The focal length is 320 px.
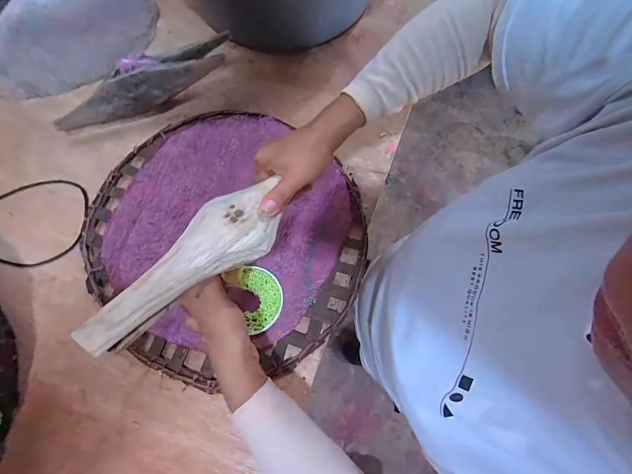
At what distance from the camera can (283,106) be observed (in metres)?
0.535

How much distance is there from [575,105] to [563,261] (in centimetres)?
11.3

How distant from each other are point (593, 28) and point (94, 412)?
616mm

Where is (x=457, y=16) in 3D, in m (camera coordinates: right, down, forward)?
(0.127, -0.198, 0.289)

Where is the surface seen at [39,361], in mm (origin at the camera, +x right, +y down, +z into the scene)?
(-356, 160, 413)

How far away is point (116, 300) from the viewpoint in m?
0.227

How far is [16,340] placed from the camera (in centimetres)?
42.6

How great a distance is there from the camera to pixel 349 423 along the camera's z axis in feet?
3.998

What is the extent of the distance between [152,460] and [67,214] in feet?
1.164

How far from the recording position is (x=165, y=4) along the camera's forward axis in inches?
23.17

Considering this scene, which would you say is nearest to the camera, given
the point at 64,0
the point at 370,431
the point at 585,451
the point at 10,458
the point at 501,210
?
the point at 585,451

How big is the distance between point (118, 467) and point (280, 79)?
60.2cm

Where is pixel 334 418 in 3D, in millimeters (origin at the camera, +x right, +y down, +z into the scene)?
(69, 695, 1230)

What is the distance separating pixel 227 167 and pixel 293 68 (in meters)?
0.227

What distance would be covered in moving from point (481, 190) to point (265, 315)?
289mm

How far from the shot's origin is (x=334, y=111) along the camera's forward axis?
328 mm

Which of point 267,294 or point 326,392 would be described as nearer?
point 267,294

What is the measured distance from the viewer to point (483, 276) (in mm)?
262

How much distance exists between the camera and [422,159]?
1.520 m

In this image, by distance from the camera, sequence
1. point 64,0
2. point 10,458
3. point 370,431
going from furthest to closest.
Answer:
point 370,431 > point 64,0 > point 10,458

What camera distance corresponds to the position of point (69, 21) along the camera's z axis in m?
0.574

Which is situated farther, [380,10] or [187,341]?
[380,10]

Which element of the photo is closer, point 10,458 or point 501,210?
point 501,210
